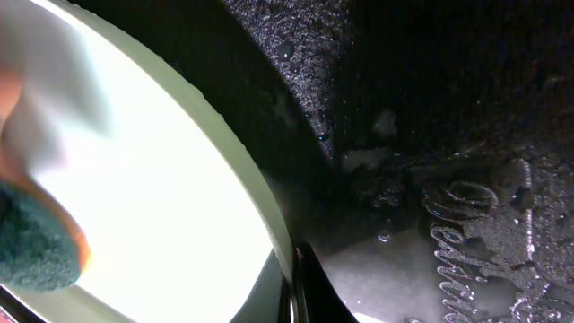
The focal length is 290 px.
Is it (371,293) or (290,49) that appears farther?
(371,293)

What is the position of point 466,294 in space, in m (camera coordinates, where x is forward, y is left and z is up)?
(0.083, -0.053, -0.039)

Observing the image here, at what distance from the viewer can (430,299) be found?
0.09 meters

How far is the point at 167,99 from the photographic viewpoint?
82mm

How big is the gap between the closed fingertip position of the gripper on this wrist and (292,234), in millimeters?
11

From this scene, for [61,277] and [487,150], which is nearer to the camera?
[487,150]

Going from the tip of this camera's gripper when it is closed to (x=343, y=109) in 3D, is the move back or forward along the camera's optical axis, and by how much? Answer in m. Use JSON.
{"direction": "back", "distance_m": 0.024}

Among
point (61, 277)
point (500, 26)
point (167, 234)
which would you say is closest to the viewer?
point (500, 26)

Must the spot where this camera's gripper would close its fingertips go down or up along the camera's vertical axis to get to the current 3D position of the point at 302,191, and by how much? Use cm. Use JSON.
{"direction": "up", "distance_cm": 2.6}

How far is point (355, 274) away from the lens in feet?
0.31

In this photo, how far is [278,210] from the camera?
87mm

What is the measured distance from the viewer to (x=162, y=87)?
0.07 m

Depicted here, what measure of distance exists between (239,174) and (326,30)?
0.04 meters

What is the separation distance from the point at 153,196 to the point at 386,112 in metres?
0.08

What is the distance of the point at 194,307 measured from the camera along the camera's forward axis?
132 millimetres

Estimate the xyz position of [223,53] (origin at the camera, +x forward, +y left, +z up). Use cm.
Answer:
(7.5, 1.6, 2.8)

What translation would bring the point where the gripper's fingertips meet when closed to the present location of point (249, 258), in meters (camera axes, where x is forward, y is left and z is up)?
(0.008, 0.012, 0.000)

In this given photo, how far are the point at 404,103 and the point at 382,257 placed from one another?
4.8cm

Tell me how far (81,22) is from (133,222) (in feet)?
0.24

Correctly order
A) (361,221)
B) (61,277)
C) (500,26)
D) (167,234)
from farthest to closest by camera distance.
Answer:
1. (61,277)
2. (167,234)
3. (361,221)
4. (500,26)

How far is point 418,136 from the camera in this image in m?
0.07

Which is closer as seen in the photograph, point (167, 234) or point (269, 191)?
point (269, 191)

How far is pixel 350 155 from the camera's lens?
7.6 centimetres

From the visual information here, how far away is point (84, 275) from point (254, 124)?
13.8 cm

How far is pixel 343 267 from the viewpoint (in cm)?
9.5

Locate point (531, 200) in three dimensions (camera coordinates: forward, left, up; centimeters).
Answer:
(6.5, -5.6, -0.9)

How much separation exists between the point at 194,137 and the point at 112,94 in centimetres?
2.9
